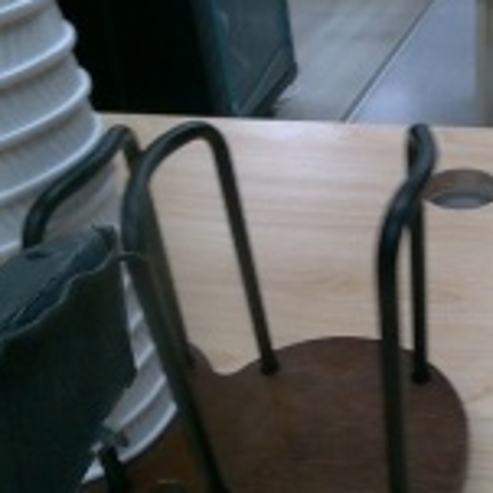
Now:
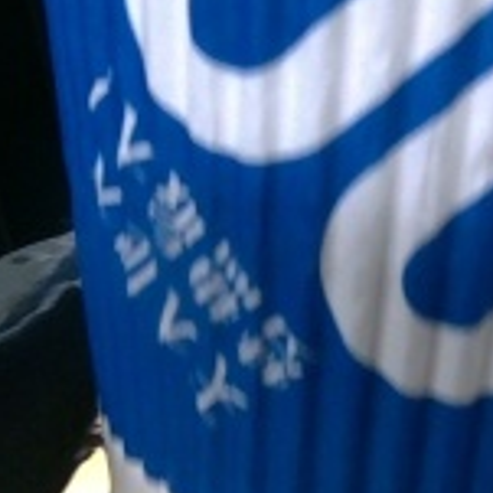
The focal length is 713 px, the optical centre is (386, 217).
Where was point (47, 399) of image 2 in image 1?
on the gripper
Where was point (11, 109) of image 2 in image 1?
out of view
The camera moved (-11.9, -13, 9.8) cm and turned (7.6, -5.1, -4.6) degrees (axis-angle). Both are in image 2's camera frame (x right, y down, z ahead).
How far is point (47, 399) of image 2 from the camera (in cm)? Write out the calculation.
Same point in image 1: it moves with the camera, so can't triangulate
Depth ≈ 7.7 cm
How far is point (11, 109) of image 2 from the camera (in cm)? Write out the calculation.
Same point in image 1: out of view, so can't triangulate
Depth ≈ 125.6 cm
